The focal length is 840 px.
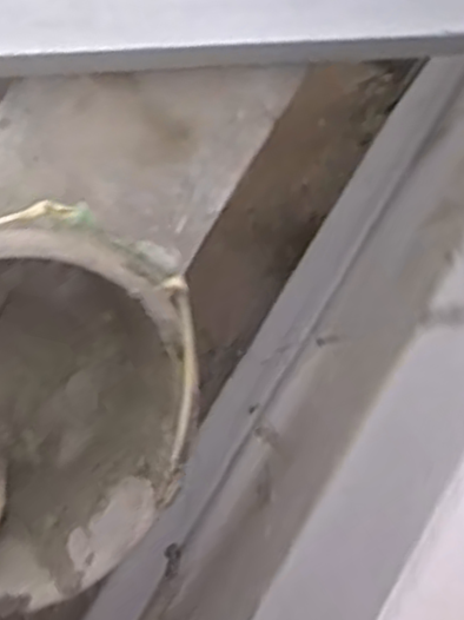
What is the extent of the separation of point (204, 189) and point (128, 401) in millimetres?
389

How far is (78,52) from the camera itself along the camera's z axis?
3.062ft

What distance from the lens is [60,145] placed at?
100.2 centimetres

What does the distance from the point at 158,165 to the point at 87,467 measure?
1.376 ft

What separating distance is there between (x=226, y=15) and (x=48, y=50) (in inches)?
8.36

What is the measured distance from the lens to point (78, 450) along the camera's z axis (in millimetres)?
764

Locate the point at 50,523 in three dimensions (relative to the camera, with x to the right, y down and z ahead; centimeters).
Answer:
(-15.1, 17.4, 71.4)

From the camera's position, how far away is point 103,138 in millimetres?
1004

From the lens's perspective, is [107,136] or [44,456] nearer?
[44,456]

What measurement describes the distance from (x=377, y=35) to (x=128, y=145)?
324mm

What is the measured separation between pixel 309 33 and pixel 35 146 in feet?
1.172

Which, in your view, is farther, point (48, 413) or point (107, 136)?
point (107, 136)

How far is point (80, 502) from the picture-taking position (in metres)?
0.714

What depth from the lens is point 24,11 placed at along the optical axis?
936mm

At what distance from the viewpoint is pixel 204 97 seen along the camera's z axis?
100.9 centimetres

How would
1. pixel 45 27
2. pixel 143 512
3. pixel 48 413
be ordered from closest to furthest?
pixel 143 512 < pixel 48 413 < pixel 45 27

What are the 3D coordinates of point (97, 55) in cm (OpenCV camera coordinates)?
(-15.9, -29.9, 95.4)

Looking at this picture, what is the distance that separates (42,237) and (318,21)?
54.6cm

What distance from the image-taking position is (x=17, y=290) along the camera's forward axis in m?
0.752

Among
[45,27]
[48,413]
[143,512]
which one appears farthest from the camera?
[45,27]

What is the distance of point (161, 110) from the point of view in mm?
1005

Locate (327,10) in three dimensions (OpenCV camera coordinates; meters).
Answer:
(0.114, -0.353, 0.960)
